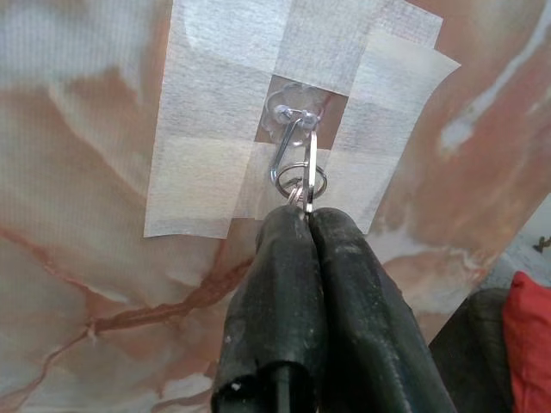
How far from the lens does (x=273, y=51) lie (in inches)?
4.79

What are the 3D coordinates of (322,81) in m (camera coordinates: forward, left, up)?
(0.133, -0.018, 0.047)

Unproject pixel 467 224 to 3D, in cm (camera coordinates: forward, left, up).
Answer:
(22.2, -12.4, -1.5)

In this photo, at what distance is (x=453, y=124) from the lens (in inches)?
6.73

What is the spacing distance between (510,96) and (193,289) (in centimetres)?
18.9

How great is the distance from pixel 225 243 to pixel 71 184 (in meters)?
0.069

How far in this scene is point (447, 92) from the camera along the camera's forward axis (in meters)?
0.159

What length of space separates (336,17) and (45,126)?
0.348ft

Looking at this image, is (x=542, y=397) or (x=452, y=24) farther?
(x=542, y=397)

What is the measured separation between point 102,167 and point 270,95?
6.7cm

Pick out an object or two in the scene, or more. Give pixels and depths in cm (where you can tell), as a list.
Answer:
- taped hook (287, 148): 14.5 cm
- key ring (303, 181)

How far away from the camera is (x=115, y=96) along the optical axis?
11.5 centimetres

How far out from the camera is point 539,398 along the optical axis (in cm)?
60.9

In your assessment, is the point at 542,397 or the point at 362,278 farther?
the point at 542,397

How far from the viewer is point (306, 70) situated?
0.129 metres

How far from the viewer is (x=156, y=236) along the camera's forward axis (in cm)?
15.0

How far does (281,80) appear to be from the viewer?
0.420 feet

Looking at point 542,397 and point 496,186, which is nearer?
point 496,186
